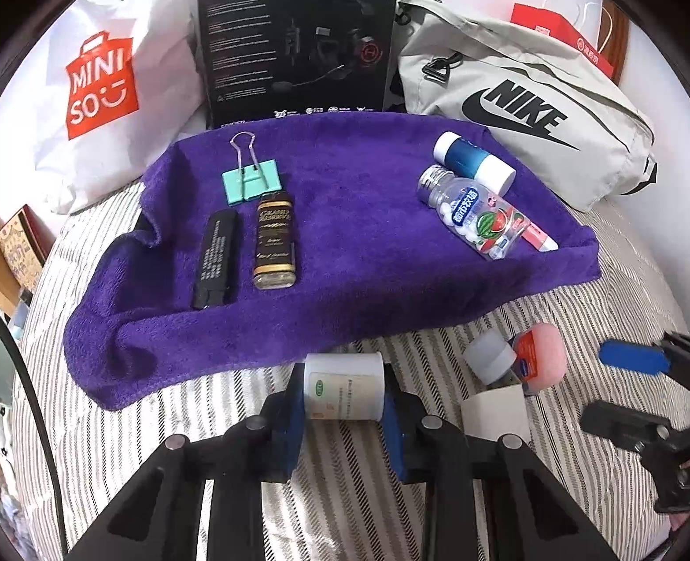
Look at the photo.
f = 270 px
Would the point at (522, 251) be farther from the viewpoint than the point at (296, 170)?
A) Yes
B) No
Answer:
B
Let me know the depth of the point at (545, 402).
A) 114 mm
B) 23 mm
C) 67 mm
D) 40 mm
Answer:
A
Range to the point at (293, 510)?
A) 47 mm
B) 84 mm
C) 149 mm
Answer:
B
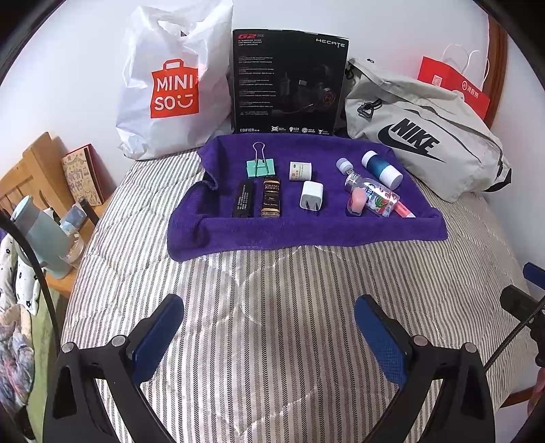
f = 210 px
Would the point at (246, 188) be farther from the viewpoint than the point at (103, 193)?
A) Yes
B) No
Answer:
B
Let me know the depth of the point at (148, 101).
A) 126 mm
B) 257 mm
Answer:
B
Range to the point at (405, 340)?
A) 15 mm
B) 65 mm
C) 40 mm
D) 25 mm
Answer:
B
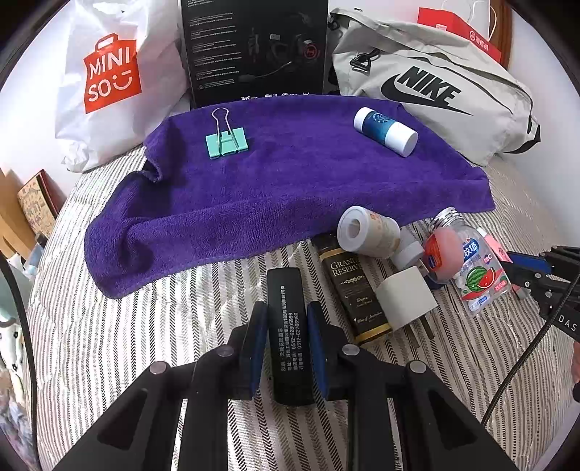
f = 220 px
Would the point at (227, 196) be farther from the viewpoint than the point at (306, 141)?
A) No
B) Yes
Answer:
A
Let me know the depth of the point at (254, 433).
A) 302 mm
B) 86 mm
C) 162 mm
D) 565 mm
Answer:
B
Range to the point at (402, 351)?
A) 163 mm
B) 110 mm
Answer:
B
